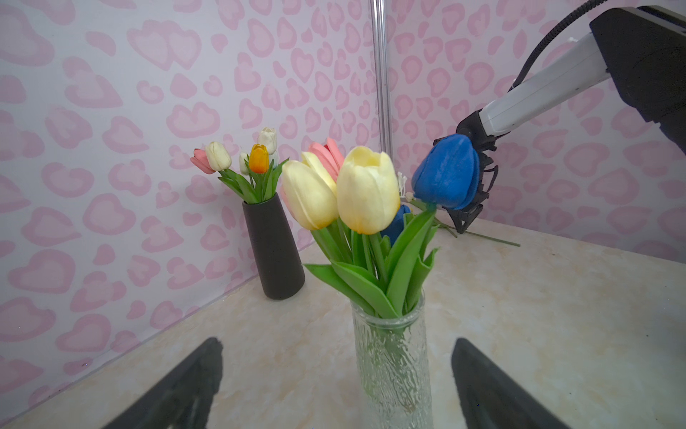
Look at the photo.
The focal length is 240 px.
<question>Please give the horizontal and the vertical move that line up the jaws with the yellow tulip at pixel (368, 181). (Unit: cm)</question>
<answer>That's 1.8 centimetres right and 4.9 centimetres up.</answer>
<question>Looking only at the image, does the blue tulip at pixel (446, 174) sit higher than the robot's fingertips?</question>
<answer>Yes.</answer>
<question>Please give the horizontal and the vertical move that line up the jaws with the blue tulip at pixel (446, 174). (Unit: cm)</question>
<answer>That's 6.9 centimetres right and 4.3 centimetres up.</answer>
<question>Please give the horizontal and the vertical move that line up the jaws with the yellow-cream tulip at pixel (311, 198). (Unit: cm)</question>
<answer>That's 1.2 centimetres left and 3.2 centimetres up.</answer>
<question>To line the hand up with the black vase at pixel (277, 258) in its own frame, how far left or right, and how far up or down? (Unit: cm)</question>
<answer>In the gripper frame, pointing the fingers straight at the black vase at pixel (277, 258) calls for a shift of 11.1 centimetres left and 20.8 centimetres down.</answer>
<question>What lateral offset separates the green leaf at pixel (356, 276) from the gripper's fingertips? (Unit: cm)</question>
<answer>1.6 centimetres right to line up with the green leaf at pixel (356, 276).</answer>
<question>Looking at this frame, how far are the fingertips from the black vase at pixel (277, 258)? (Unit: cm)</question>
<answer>I'd put it at 41.6 centimetres.</answer>
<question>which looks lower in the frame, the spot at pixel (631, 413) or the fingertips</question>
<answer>The spot at pixel (631, 413) is lower in the frame.</answer>
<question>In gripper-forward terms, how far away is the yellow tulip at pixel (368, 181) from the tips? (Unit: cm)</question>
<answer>5.0 centimetres ahead.</answer>
